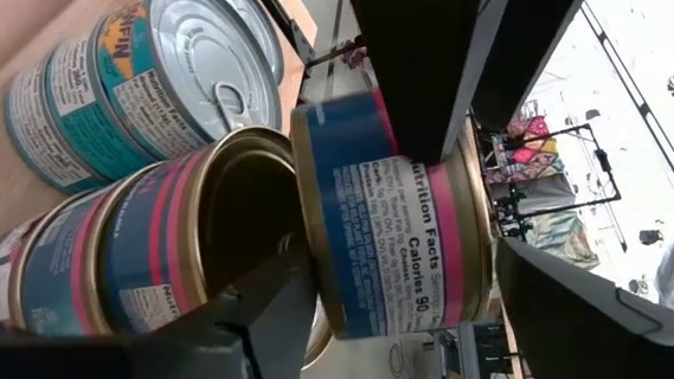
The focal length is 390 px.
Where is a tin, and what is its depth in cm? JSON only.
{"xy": [398, 233], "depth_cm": 9.4}
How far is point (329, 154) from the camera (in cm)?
9.7
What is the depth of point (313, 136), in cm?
9.9
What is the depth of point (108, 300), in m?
0.112
